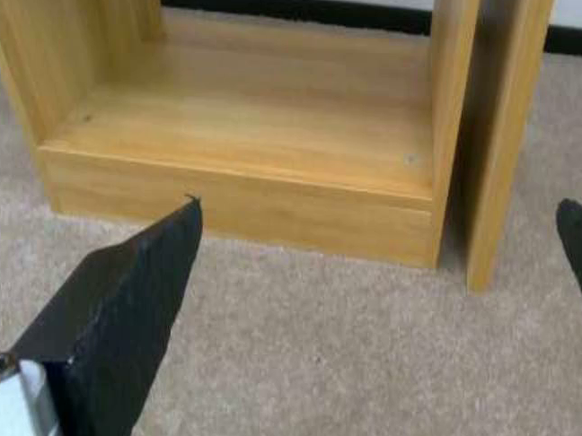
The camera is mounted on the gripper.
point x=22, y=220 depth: 69.2cm
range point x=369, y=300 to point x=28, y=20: 54.9cm
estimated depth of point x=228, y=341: 55.9cm
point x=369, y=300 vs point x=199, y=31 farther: point x=199, y=31
